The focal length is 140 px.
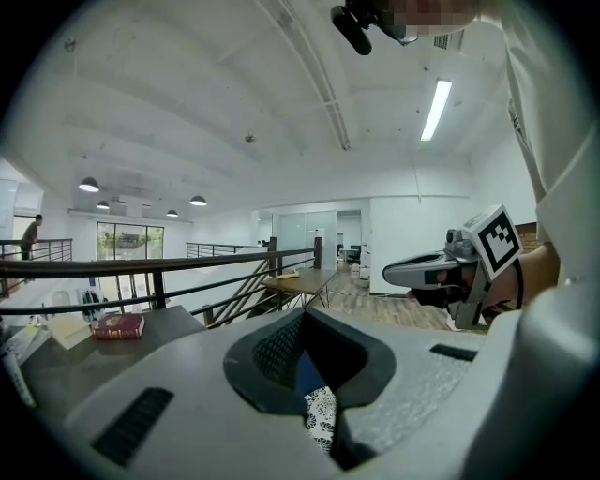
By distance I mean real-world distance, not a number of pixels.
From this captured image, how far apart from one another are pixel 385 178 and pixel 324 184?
4.746 ft

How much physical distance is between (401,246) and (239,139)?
15.109ft

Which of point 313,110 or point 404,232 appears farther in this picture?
point 404,232

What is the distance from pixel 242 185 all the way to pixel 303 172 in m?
2.326

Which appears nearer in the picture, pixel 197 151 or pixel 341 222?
pixel 197 151

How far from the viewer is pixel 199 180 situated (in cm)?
453.7

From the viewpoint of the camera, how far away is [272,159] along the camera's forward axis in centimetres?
407.6

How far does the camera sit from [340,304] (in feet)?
8.401

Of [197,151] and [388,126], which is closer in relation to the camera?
[388,126]

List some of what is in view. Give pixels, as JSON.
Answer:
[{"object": "printed fabric", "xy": [322, 416]}]

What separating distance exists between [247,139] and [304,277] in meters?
2.462

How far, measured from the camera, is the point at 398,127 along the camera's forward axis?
2.111 metres

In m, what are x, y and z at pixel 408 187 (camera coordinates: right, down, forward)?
(2.323, -1.100, 2.554)

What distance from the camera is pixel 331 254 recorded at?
16.877ft

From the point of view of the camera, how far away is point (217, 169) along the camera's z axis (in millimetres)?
4097

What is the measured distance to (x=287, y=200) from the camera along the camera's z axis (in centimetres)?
385.1

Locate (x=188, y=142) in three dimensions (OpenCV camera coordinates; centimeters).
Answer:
(-289.5, -247.3, 266.8)

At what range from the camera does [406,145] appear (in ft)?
8.229
